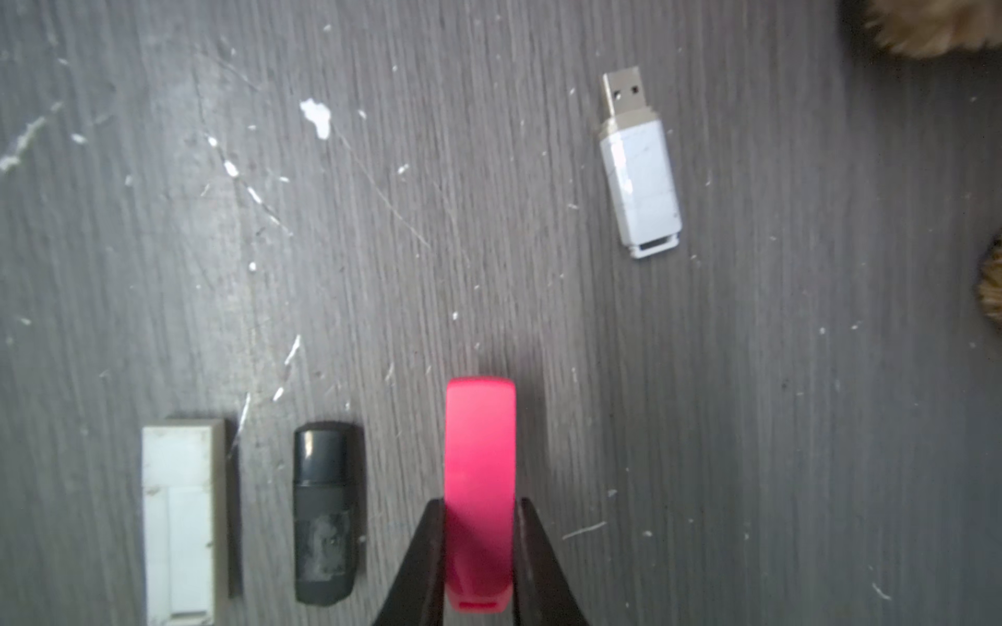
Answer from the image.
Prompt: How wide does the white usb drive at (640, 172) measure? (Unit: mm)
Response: Around 20 millimeters

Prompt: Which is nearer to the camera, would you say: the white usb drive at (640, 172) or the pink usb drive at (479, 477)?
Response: The pink usb drive

